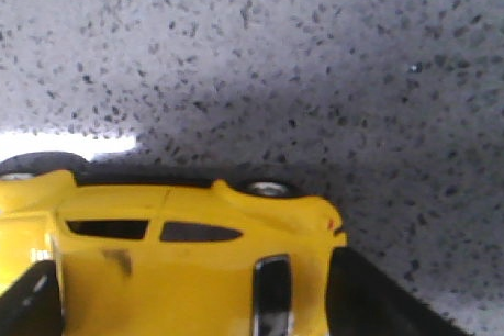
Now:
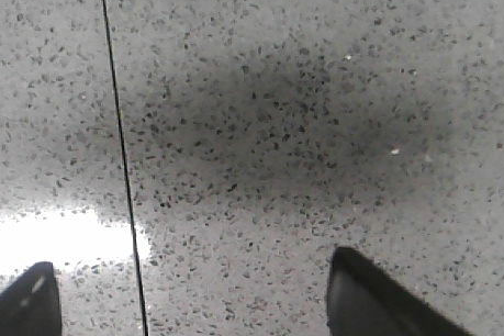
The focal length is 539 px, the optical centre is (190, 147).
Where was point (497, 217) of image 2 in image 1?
out of view
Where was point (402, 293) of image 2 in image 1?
on the gripper
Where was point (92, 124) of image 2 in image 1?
[498, 142]
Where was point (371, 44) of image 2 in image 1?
out of view
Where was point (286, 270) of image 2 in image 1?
out of view
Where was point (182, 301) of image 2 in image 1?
out of view
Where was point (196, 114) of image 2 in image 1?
out of view
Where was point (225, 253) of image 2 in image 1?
out of view
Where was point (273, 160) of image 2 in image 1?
out of view
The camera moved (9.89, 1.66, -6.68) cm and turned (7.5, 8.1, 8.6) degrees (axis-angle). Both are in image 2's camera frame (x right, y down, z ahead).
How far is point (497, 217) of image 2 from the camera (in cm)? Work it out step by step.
Match in image 1: out of view, so can't triangulate
Estimated depth ≈ 22.9 cm
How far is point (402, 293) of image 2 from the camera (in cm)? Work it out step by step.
Match in image 1: it moves with the camera, so can't triangulate
Estimated depth ≈ 9.3 cm
